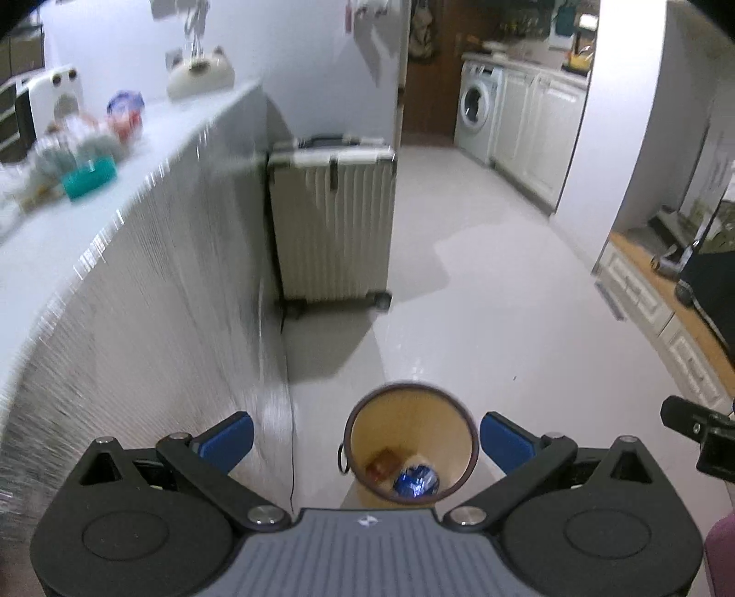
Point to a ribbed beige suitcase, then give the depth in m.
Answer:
(333,221), 0.924 m

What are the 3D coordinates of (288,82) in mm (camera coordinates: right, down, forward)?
(-230, -738, 784)

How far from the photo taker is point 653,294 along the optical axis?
42.54 inches

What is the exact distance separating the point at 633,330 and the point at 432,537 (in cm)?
163.9

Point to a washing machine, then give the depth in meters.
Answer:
[478,110], 2.178 meters

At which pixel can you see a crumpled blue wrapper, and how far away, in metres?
(416, 481), 0.733 metres

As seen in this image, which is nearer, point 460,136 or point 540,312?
point 540,312

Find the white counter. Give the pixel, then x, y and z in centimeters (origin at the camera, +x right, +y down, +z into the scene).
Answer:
[152, 138], at (-25.0, -22.9, 29.2)

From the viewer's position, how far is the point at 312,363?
1030 millimetres

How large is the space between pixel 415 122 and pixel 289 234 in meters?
2.609

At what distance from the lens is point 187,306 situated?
25.4 centimetres

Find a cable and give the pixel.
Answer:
(287, 368)

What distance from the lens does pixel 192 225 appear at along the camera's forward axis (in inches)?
10.56

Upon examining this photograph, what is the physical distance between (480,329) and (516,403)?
12.26 inches

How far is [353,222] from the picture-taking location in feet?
3.076

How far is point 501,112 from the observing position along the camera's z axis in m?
1.948

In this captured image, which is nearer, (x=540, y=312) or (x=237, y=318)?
(x=237, y=318)

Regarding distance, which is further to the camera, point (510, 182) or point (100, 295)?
point (510, 182)

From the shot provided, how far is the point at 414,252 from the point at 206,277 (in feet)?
4.073

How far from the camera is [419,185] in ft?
6.587

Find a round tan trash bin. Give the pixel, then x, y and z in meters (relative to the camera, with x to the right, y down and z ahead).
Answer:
[409,441], at (0.104, 0.260, 0.811)

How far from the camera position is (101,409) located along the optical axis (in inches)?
4.77

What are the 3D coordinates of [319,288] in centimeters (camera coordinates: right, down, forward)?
(-15.4, -15.2, 109.6)
